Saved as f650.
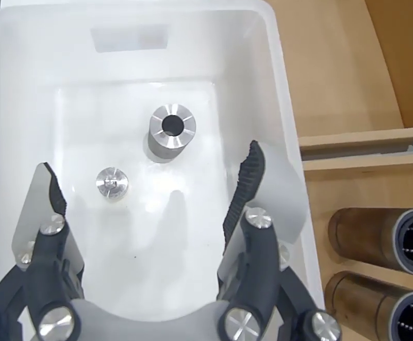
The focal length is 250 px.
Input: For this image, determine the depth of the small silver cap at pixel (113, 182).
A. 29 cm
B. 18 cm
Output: B. 18 cm
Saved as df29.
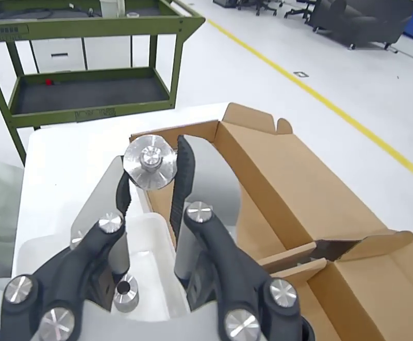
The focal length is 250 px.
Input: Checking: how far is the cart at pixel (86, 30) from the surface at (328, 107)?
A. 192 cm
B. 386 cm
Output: A. 192 cm
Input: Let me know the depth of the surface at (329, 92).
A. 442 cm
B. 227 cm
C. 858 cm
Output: B. 227 cm
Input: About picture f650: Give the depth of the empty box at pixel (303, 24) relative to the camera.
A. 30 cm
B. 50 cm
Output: A. 30 cm
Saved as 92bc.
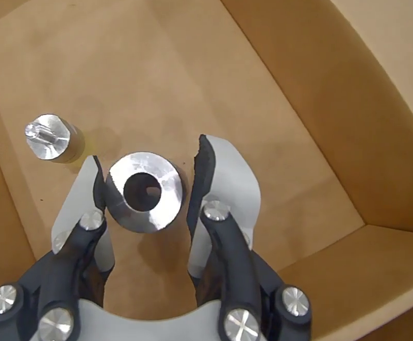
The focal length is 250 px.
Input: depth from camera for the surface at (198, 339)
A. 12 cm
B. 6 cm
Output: B. 6 cm
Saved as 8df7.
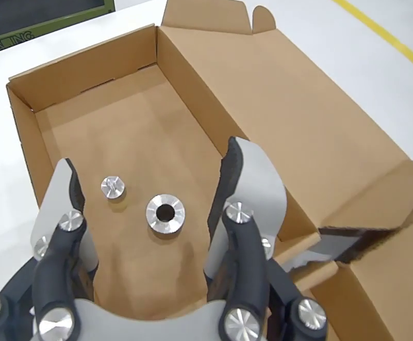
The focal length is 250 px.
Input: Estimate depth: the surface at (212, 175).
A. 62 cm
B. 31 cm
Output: B. 31 cm
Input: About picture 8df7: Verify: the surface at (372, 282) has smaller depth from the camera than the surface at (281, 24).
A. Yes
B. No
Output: A. Yes
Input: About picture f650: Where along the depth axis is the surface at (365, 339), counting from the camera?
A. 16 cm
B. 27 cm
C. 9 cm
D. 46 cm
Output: B. 27 cm
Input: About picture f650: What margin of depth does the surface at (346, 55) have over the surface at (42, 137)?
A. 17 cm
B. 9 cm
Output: B. 9 cm
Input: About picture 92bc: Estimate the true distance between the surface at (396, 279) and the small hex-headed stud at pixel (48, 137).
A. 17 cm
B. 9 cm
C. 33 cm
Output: A. 17 cm
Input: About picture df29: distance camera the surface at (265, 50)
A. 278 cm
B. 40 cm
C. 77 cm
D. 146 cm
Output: A. 278 cm
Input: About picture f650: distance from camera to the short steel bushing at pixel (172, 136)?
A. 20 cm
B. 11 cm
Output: A. 20 cm
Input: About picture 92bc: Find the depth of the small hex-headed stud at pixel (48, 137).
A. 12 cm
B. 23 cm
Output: A. 12 cm
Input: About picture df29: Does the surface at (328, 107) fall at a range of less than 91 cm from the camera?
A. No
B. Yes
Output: A. No
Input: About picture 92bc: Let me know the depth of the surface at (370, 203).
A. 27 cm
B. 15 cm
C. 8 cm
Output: B. 15 cm
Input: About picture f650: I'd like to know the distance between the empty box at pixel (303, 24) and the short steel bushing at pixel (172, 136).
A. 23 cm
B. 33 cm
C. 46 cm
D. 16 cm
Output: A. 23 cm
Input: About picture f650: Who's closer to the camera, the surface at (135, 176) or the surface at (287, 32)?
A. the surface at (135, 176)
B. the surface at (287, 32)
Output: A. the surface at (135, 176)
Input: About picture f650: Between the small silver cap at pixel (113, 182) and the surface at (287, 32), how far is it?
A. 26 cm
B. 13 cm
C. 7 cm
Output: A. 26 cm
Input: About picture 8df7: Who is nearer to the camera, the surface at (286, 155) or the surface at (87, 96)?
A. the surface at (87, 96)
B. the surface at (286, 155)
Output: B. the surface at (286, 155)
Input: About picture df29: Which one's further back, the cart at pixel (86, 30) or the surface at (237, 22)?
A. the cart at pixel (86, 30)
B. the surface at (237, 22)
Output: B. the surface at (237, 22)
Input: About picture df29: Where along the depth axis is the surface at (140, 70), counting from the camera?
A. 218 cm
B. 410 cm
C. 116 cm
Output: C. 116 cm
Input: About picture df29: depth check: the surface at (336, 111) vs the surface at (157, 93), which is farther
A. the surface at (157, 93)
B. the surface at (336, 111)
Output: B. the surface at (336, 111)
